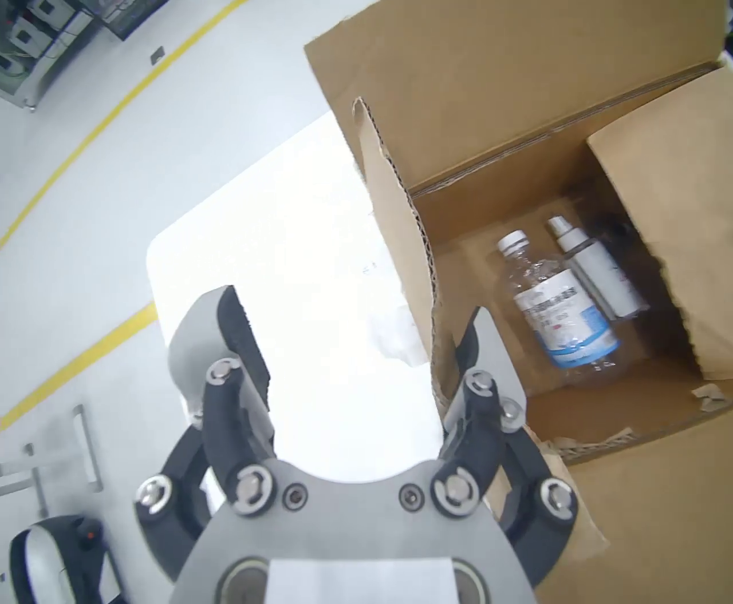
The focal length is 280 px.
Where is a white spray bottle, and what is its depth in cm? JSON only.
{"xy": [595, 270], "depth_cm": 28.9}
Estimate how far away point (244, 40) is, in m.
1.384
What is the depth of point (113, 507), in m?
1.281
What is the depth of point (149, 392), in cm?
129.4
